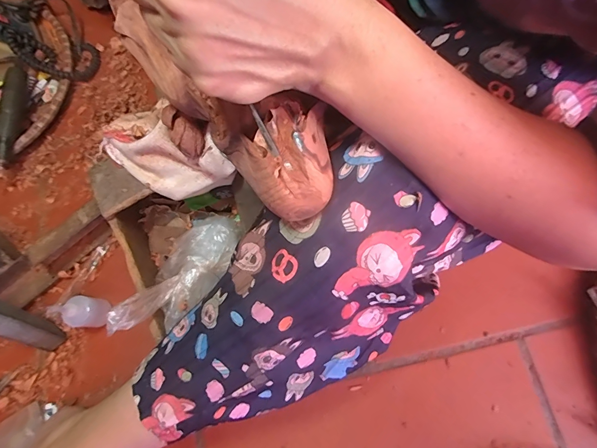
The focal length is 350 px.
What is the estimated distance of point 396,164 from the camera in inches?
8.41

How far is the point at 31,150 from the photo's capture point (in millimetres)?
526

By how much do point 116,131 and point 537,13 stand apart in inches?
14.32

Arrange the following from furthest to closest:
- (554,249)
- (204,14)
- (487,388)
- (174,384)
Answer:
(487,388) → (174,384) → (554,249) → (204,14)

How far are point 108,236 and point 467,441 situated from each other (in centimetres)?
51.3

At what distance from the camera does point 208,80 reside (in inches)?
6.33

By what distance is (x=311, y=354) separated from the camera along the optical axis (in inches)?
10.22

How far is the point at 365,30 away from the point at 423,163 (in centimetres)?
7.6

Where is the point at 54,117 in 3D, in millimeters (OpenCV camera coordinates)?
(-370, -161, 536)

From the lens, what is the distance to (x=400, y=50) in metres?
0.168

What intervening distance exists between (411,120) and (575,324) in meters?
0.410

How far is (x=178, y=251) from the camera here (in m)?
0.388

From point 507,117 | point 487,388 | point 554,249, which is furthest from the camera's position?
point 487,388

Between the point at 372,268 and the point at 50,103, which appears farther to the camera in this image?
the point at 50,103

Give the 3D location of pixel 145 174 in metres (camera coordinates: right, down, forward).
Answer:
(-0.157, -0.051, 0.363)

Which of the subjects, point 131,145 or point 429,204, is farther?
point 131,145

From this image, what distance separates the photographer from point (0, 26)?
0.513 metres

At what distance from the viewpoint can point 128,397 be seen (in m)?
0.302

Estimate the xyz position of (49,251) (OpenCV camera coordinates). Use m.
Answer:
(-0.302, 0.033, 0.429)

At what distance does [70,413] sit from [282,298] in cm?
32.7

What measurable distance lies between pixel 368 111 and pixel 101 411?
0.353 m

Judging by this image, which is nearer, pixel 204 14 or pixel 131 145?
pixel 204 14

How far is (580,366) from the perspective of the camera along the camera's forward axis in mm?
417
